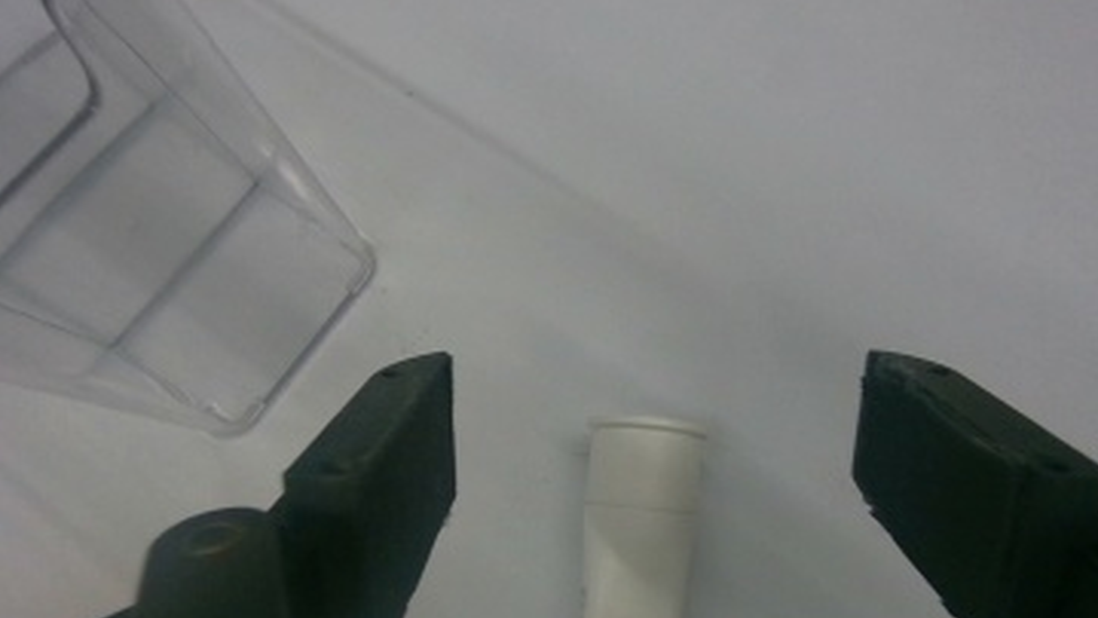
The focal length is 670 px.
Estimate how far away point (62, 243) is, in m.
0.177
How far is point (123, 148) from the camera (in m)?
0.186
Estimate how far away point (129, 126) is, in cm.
18.8
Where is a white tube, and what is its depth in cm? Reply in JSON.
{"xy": [643, 466], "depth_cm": 14.6}
